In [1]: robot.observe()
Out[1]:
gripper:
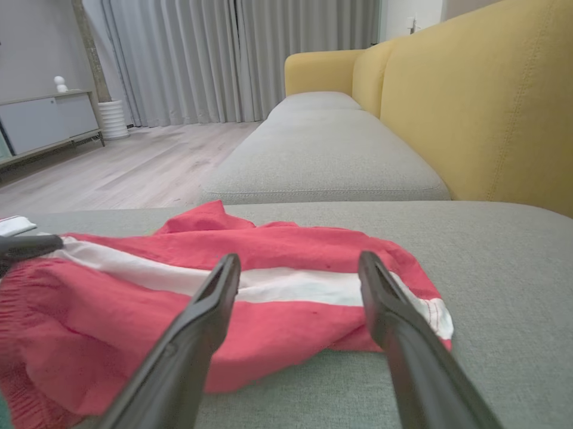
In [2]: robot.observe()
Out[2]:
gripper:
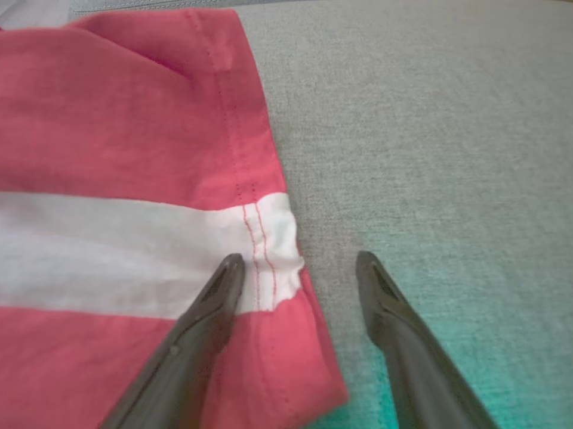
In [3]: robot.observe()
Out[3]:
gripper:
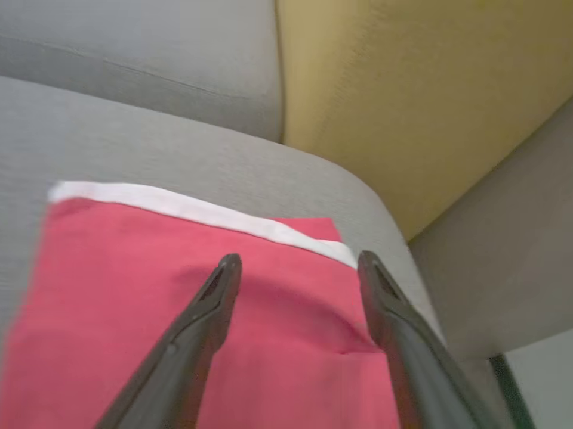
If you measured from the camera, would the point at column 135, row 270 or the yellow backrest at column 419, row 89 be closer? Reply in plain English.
Of the point at column 135, row 270 and the yellow backrest at column 419, row 89, the camera is closer to the point at column 135, row 270.
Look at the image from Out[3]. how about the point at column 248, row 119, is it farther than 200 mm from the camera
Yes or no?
Yes
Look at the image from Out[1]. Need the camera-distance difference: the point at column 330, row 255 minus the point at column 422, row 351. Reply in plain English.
From the camera, the point at column 330, row 255 is more distant than the point at column 422, row 351 by 165 mm.
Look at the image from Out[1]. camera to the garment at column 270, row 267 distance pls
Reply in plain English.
Seen from the camera, the garment at column 270, row 267 lies at a depth of 227 mm.
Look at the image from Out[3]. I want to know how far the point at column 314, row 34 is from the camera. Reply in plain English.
The point at column 314, row 34 has a depth from the camera of 414 mm.
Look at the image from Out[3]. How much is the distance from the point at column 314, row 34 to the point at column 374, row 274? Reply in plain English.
The point at column 374, row 274 lies at a distance from the point at column 314, row 34 of about 416 mm.
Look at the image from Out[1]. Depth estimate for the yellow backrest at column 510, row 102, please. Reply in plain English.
From where the picture was taken, the yellow backrest at column 510, row 102 is about 492 mm away.
